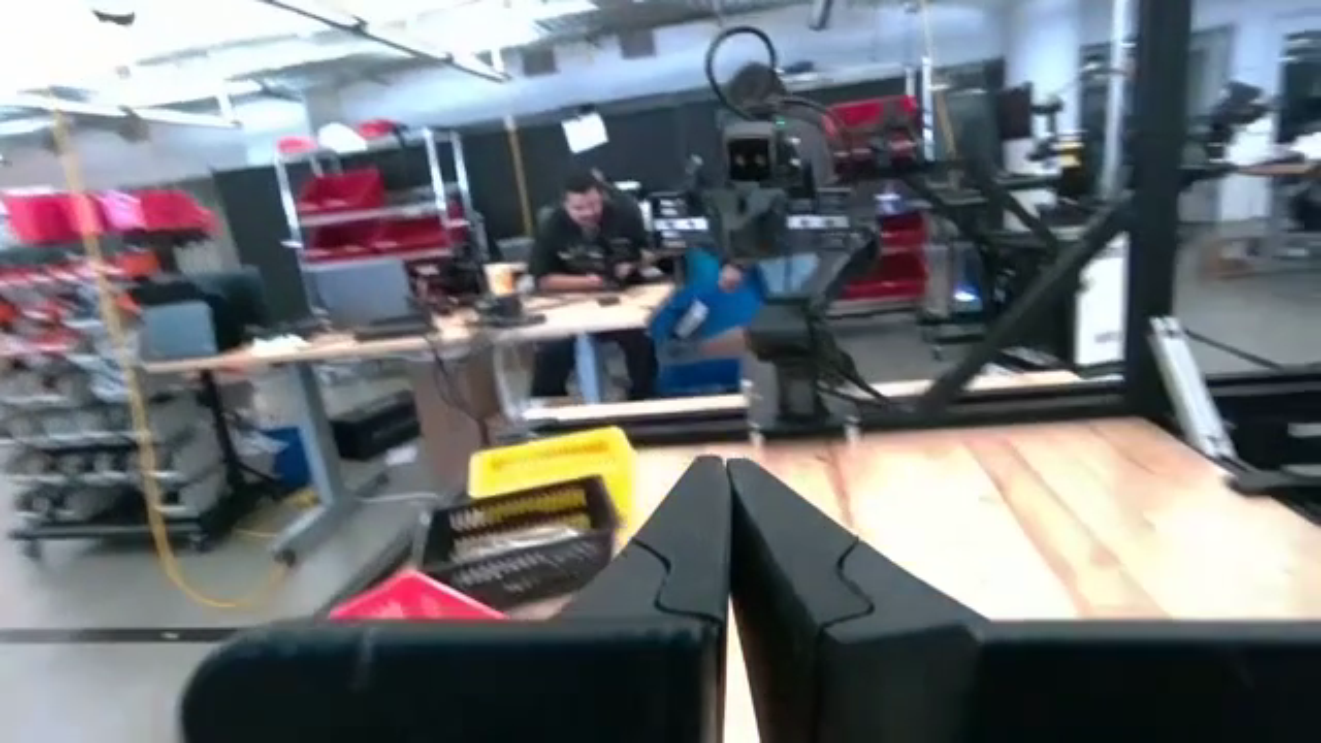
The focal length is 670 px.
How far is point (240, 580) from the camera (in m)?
2.37
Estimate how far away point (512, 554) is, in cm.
48.9
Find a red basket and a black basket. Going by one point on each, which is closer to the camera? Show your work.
Red basket: pixel (341, 192), depth: about 447.7 cm
Black basket: pixel (517, 576), depth: about 49.5 cm
Comparison: 49.5 < 447.7
Closer: black basket
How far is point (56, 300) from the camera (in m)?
2.49
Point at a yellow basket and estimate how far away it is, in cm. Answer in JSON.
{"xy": [529, 465], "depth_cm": 69.8}
